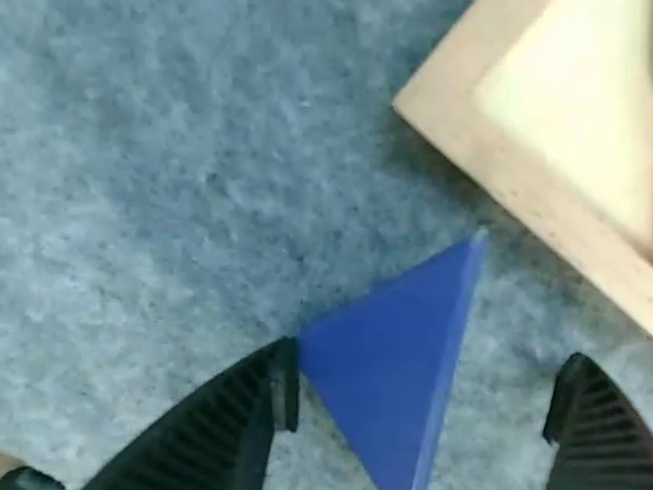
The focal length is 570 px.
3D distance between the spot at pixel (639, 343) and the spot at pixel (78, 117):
12 cm
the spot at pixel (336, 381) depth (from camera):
12 cm
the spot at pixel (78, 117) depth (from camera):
11 cm
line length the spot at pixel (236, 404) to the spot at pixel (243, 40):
7 cm
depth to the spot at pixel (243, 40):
11 cm
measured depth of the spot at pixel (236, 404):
10 cm
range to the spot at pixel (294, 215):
12 cm
